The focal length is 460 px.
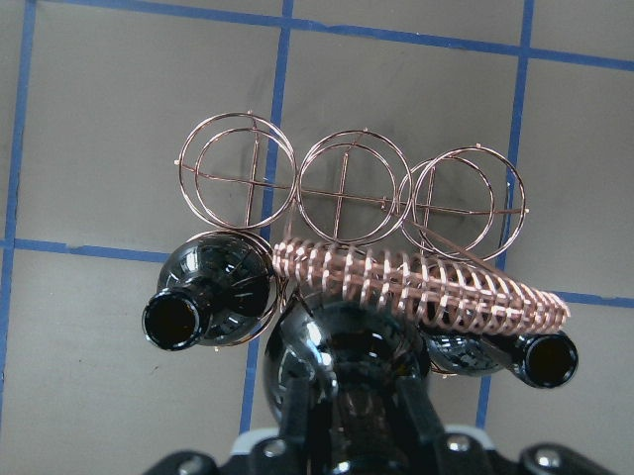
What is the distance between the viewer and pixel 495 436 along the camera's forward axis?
474mm

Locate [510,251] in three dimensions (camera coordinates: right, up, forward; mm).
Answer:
(190, -18, 464)

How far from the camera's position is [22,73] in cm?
43.5

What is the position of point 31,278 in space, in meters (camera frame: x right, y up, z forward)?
(-0.285, -0.043, 0.445)

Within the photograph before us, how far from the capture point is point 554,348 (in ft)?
0.683

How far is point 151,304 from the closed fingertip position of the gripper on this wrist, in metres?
0.098

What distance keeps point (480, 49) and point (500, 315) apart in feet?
1.287

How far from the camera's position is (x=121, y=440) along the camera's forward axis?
458 millimetres

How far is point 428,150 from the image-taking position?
17.90 inches

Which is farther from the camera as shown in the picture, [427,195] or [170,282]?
[427,195]

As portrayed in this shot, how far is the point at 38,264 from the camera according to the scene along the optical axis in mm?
445

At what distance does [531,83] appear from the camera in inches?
17.93

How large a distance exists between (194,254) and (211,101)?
0.714 feet

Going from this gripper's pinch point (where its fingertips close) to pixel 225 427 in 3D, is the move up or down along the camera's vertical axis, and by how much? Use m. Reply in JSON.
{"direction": "down", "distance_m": 0.135}

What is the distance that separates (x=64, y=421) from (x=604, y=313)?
1.833 ft

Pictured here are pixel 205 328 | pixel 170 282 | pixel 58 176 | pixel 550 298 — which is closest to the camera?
pixel 550 298

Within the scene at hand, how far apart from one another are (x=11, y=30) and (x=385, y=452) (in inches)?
20.10

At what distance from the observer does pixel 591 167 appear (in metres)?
0.462

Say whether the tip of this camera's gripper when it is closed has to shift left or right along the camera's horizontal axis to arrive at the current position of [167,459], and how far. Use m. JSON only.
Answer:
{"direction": "left", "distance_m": 0.047}

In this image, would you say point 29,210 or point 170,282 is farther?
point 29,210

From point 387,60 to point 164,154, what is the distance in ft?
0.775

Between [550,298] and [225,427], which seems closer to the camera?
[550,298]

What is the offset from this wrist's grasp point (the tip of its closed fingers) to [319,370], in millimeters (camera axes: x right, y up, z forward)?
(-12, 11, 5)

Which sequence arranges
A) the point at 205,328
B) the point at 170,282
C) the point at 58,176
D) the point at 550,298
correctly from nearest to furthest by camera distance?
the point at 550,298, the point at 205,328, the point at 170,282, the point at 58,176

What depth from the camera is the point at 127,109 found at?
44.1 centimetres

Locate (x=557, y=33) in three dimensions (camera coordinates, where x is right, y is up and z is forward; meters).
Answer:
(0.233, 0.201, 0.454)

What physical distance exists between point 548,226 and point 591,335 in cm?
12.4
